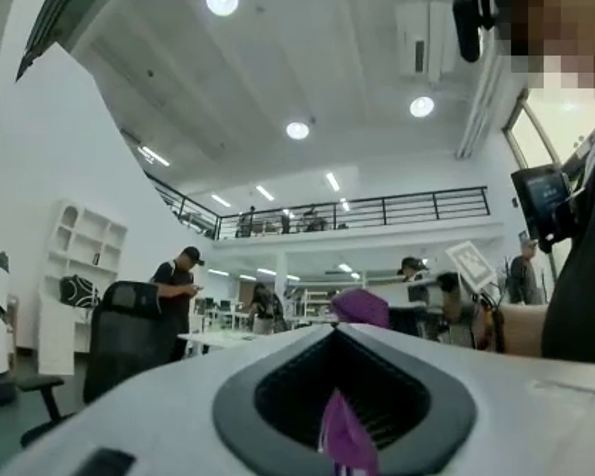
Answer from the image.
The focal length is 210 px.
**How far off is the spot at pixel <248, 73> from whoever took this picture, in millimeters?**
4355 mm

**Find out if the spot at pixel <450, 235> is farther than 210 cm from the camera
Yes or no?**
yes

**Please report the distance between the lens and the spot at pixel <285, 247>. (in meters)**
6.200 m

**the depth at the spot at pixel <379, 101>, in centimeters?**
476.5 cm

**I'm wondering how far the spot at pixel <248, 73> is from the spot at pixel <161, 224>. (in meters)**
3.923 m

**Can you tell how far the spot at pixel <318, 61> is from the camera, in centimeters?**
398.0 cm

